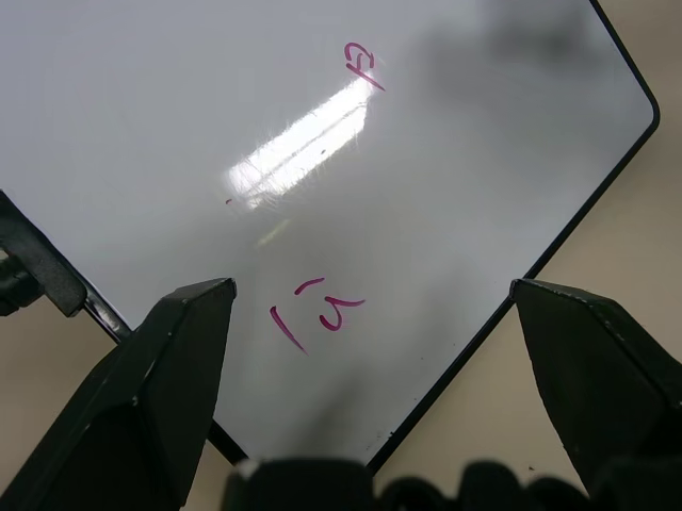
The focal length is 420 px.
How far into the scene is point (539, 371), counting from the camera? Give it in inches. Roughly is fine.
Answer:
Around 4 inches.
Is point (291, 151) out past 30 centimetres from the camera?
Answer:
No.
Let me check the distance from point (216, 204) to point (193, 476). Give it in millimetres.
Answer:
83 millimetres or so.
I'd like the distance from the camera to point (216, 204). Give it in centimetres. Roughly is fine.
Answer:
13 centimetres from the camera.
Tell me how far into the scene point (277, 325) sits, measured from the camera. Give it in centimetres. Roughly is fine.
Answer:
I'd say 14 centimetres.
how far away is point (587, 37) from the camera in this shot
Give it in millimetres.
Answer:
Somewhere near 216 millimetres.
